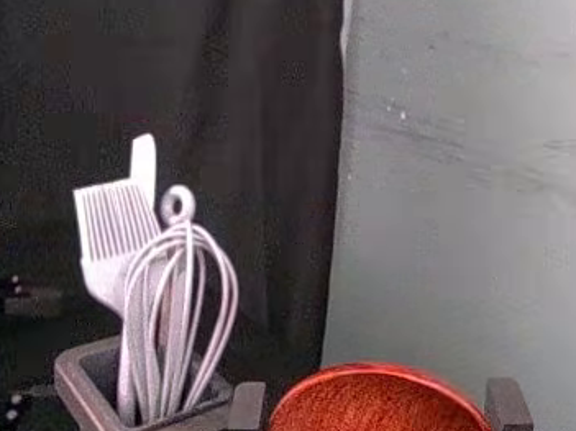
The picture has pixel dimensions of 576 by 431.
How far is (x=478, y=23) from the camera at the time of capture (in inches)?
29.34

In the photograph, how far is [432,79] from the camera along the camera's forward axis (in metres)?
0.814

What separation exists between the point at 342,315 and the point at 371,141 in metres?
0.287

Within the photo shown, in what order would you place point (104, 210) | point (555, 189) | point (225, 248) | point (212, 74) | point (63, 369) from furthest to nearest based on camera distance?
point (225, 248) → point (212, 74) → point (555, 189) → point (63, 369) → point (104, 210)

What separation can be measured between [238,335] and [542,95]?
421 mm

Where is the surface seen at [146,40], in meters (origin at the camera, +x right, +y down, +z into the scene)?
(-0.181, -0.226, 0.829)

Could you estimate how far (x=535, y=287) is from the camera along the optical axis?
2.471 ft

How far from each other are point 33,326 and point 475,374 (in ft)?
1.765

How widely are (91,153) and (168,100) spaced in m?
0.121

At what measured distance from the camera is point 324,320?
41.46 inches

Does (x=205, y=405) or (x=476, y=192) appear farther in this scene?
(x=476, y=192)

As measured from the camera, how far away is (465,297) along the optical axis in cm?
83.8

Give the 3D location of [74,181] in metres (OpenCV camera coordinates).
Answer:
(-0.278, -0.046, 0.865)

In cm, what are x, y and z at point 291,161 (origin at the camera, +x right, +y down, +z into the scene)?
(0.6, -8.0, 94.9)

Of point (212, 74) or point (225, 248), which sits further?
point (225, 248)

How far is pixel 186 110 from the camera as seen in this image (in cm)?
89.0

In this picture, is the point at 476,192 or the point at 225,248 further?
the point at 225,248

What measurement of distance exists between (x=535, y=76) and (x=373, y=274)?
387mm

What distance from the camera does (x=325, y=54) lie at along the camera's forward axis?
0.897m

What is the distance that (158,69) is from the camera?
2.789 feet

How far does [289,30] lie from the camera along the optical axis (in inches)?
34.82

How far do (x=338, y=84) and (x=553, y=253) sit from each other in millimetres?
379

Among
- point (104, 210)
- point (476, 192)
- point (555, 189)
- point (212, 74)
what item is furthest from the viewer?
point (212, 74)
